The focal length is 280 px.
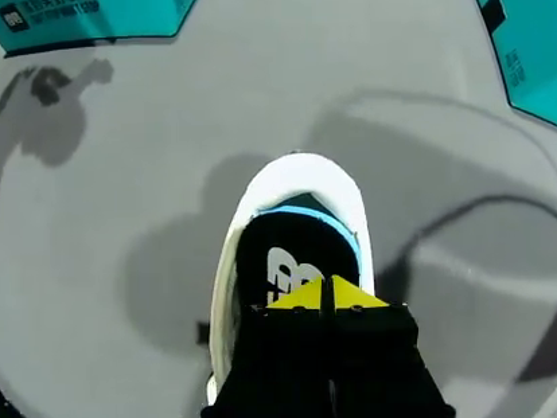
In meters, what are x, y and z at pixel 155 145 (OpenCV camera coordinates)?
(-0.110, -0.052, 0.231)

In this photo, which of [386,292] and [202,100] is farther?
[202,100]

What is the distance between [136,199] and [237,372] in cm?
19.8

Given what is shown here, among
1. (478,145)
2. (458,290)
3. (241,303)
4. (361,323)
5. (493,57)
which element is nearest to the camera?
(361,323)

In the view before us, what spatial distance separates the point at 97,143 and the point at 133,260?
0.116 m

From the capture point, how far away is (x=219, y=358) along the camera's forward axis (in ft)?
0.388

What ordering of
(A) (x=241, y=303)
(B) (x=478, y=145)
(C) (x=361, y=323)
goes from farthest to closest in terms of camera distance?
(B) (x=478, y=145) > (A) (x=241, y=303) > (C) (x=361, y=323)

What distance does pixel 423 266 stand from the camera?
0.216 metres

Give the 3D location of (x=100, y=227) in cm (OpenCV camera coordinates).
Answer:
(-16.0, 2.1, 21.9)

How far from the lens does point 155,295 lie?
8.32 inches

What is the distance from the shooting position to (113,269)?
0.214 m

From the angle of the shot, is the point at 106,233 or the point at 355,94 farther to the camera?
the point at 355,94

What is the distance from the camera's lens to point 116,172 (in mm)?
227

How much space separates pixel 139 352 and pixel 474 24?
54.4cm

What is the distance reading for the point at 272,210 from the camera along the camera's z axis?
0.121 metres

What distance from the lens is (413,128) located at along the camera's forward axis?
0.775 ft

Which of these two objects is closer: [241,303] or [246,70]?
[241,303]

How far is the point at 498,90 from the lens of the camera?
247mm

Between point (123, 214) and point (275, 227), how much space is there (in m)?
0.166

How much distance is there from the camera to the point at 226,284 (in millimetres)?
131

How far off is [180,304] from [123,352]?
0.081 m

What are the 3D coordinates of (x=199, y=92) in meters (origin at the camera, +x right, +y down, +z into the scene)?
(-0.075, -0.104, 0.240)

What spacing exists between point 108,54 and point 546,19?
19.52 inches
